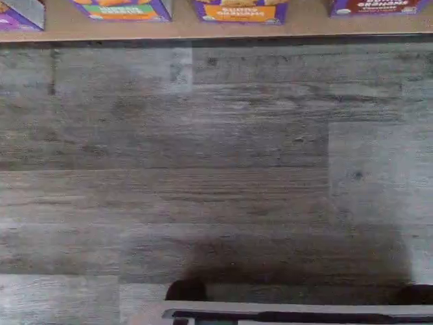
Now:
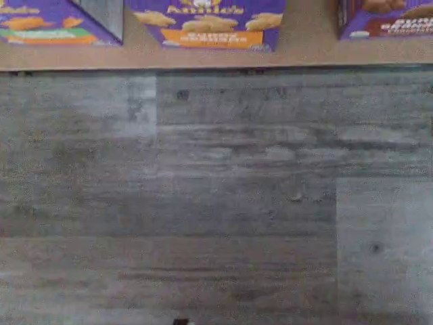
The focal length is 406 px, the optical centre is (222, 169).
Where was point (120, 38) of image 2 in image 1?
[170, 14]
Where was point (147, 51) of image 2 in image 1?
[189, 25]
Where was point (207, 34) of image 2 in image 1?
[236, 9]
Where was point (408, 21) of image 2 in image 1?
[375, 0]
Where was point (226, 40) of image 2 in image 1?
[249, 14]
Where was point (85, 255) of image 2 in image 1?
[137, 183]
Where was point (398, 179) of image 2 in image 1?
[375, 123]
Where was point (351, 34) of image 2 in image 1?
[337, 11]
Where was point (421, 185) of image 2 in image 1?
[392, 127]
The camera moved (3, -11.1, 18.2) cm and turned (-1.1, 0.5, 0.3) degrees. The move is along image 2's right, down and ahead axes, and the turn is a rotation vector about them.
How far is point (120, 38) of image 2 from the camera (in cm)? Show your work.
Same point in image 1: (170, 14)
Lens distortion: small
Corrected for the turn = (170, 14) rotated by (1.1, -0.5, -0.3) degrees = (165, 5)
Disparity in x = 165 - 120 = 45 px
Pixels from centre = 165 - 222 = -57 px
Depth = (focal length · move right - pixels from centre · move ahead) / disparity = (406 · 3 - (-57) · 18.2) / 45 = (1218 - (-1037.4)) / 45 = 2255.4 / 45 = 50.1 cm
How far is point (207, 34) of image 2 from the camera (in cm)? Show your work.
Same point in image 1: (236, 9)
Lens distortion: small
Corrected for the turn = (236, 9) rotated by (1.1, -0.5, -0.3) degrees = (232, 0)
Disparity in y = 0 - 34 = -34 px
Pixels from centre = 0 - 169 = -169 px
Depth = (focal length · move down - pixels from centre · move ahead) / disparity = (406 · (-11.1) - (-169) · 18.2) / (-34) = (-4506.6 - (-3075.8)) / (-34) = -1430.8 / (-34) = 42.1 cm
